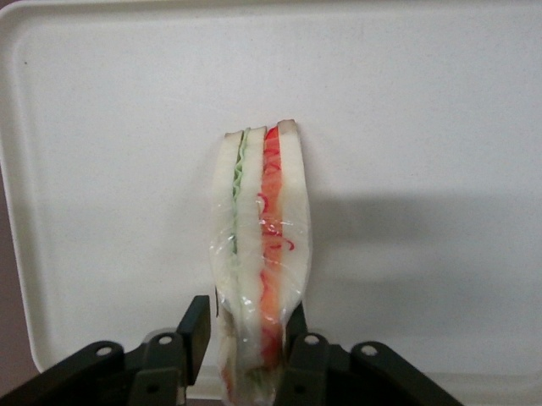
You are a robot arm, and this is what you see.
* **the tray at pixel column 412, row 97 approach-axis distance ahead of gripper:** 55 millimetres
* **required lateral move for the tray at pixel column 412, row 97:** right
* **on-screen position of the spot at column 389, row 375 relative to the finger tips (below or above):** below
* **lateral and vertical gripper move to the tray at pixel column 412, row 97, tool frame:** 98 millimetres to the right and 112 millimetres up
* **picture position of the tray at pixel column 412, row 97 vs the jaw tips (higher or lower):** higher
